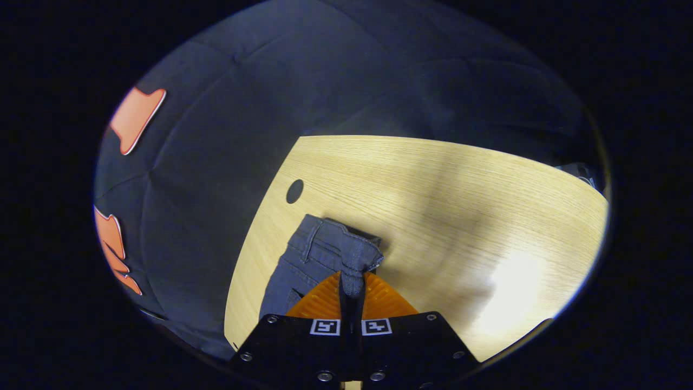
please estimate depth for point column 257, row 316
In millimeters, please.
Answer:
256 millimeters
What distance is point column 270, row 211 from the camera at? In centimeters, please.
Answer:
36.9 centimeters
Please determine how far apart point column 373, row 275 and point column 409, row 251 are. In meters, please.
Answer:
0.050 meters
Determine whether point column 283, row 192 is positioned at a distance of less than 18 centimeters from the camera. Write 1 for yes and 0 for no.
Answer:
0
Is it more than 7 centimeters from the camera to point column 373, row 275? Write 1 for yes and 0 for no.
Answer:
1
